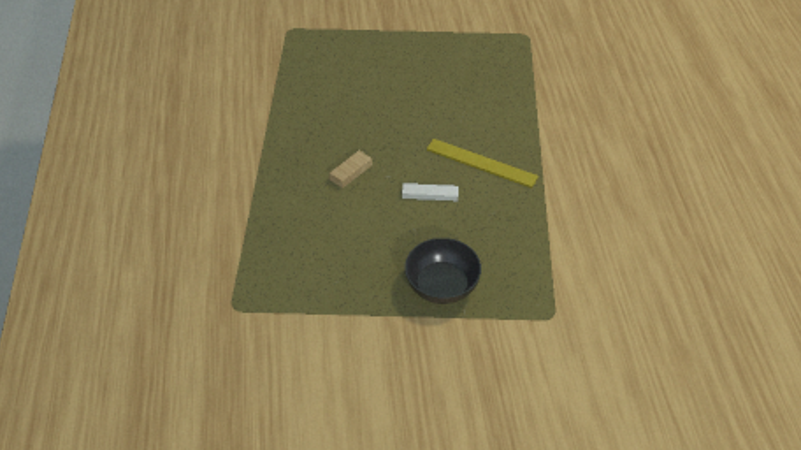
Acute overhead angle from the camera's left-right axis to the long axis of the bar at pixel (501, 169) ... 28 deg
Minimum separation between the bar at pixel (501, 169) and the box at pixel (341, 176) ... 7.7 centimetres
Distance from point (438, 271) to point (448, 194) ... 12.2 centimetres
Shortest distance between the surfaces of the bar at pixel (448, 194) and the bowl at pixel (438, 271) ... 9.2 centimetres
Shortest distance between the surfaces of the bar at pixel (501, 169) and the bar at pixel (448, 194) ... 4.7 centimetres
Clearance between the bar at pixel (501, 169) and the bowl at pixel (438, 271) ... 14.9 centimetres
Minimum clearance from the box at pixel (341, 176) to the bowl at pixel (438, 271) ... 15.4 centimetres
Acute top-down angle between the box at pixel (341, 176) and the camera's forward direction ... 42 deg
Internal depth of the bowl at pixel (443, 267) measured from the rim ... 2.6 centimetres
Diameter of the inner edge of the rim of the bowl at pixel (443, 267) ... 8.3 centimetres
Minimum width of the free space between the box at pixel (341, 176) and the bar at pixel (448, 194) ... 5.7 centimetres
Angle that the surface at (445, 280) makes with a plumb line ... 90 deg
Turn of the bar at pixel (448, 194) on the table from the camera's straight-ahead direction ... 86 deg
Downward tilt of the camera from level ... 49 deg
